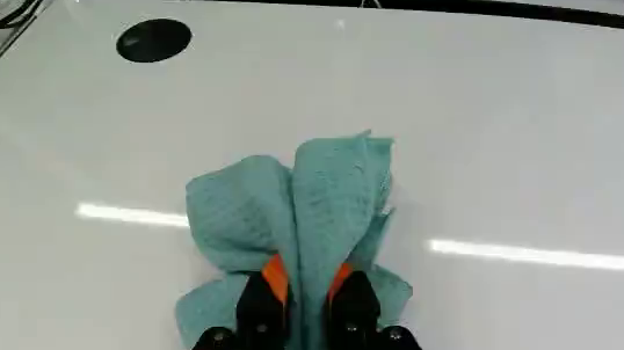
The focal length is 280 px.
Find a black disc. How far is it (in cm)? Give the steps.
Position in the image: (156, 39)
Opposite edges: (118, 49), (191, 31)
Apparent span = sqrt((191 - 118)^2 + (49 - 31)^2) = 75 px
Real span ≈ 8.8 cm
Depth = focal length * real span / apparent span = 280 * 8.8 / 75 = 32.9 cm
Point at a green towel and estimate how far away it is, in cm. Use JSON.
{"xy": [316, 213], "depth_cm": 16.1}
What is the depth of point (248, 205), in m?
0.19
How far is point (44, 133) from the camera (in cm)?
25.9
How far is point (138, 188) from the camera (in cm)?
23.3
